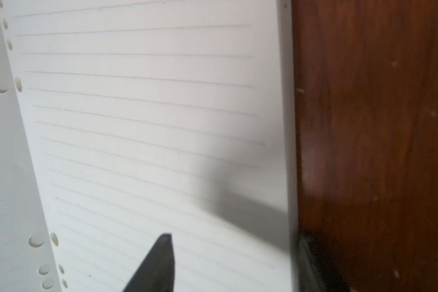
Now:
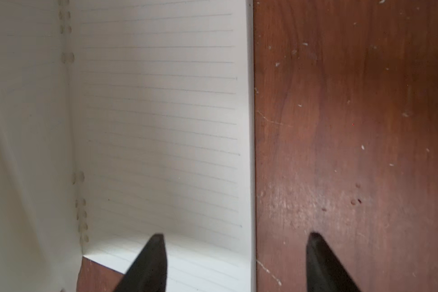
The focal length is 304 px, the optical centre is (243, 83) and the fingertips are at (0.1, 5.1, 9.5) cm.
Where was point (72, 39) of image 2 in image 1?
[12, 59]
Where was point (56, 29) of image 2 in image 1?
out of view
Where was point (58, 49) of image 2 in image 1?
out of view
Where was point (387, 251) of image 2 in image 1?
out of view
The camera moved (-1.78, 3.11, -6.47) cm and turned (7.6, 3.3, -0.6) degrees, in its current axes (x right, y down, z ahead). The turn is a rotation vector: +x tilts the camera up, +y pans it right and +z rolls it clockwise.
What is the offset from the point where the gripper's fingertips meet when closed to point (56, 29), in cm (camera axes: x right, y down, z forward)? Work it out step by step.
Same point in image 1: out of view, so can't triangulate
Depth ≈ 20.9 cm
Right of the camera ≈ -12.9 cm
Down from the camera ≈ -3.4 cm
Offset = (right, down, depth) - fingertips = (-12.9, -3.4, 20.9) - (0.1, 5.1, 9.5) = (-13.0, -8.5, 11.4) cm
Would closing now pinch that exact spot? no
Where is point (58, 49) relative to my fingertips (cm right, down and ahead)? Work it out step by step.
Same point in image 1: out of view, so can't triangulate
Depth ≈ 21.1 cm
Right of the camera ≈ -12.9 cm
Down from the camera ≈ -2.2 cm
Offset = (right, down, depth) - fingertips = (-12.9, -2.2, 21.1) - (0.1, 5.1, 9.5) = (-13.0, -7.3, 11.6) cm
Would closing now pinch that exact spot? no
